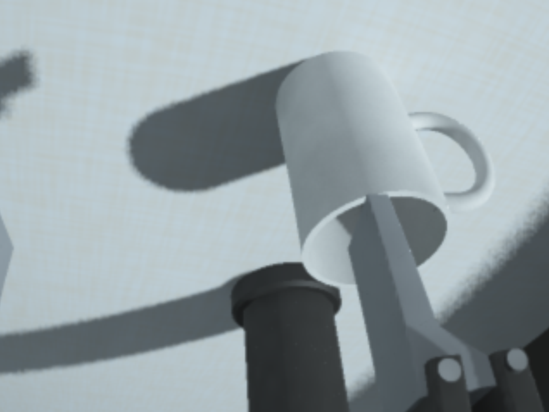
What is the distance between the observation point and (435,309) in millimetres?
481

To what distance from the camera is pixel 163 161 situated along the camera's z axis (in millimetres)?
299

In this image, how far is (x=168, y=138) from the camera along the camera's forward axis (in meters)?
0.286

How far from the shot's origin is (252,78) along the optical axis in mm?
262

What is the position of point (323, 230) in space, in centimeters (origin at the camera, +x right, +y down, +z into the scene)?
(2.4, 1.2, 25.3)

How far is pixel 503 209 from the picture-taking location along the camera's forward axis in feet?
1.226

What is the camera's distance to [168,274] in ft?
1.273

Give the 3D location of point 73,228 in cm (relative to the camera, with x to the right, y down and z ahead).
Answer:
(-13.8, 1.6, 33.6)

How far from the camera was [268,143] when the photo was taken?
0.978ft

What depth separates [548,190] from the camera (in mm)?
364
